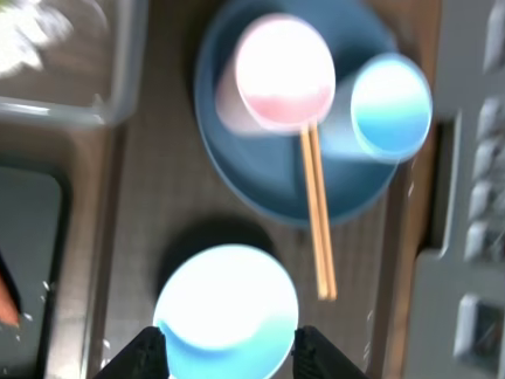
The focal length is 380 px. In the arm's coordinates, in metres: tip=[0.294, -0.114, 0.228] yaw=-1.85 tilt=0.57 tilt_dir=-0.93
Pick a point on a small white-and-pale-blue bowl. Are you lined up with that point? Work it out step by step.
Small white-and-pale-blue bowl: at (227, 308)
Going straight down, the gripper lands at: (122, 248)
Gap right in the image ≈ 0.091 m
Gap up in the image ≈ -0.056 m
Image right, in the arm's axes = (cos(yaw), sin(yaw)) = (cos(-1.85), sin(-1.85)) = (-0.276, -0.961)
Image up, in the arm's axes = (-sin(yaw), cos(yaw)) = (0.961, -0.276)
Move = gap right * image right + gap up * image up = 0.091 * (-0.276, -0.961) + (-0.056) * (0.961, -0.276) = (-0.079, -0.072) m
Goal = tip + move = (0.294, -0.114) + (-0.079, -0.072) = (0.215, -0.186) m
Length of the move = sqrt((-0.079)^2 + (-0.072)^2) = 0.107 m
Lined up (within 0.02 m)? 0.107 >= 0.02, so no
